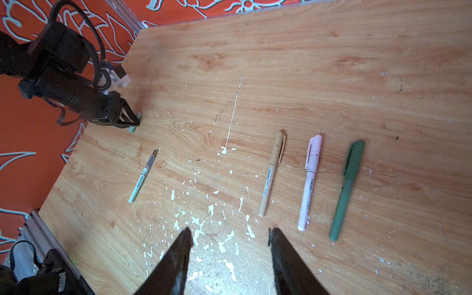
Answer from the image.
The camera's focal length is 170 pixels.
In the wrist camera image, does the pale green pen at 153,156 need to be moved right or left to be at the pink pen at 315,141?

right

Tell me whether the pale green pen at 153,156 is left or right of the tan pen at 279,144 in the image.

left

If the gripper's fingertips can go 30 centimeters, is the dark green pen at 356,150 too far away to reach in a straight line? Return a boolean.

false

